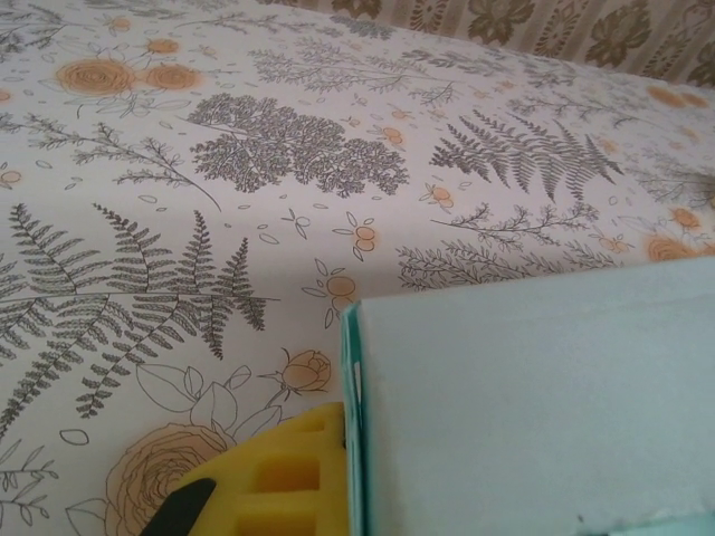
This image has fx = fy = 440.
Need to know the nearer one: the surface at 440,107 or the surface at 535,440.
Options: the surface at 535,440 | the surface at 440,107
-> the surface at 535,440
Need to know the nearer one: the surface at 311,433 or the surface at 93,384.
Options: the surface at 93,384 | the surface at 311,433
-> the surface at 311,433
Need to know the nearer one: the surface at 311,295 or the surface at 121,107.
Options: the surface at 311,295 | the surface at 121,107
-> the surface at 311,295
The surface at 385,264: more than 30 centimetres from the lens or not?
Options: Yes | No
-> No
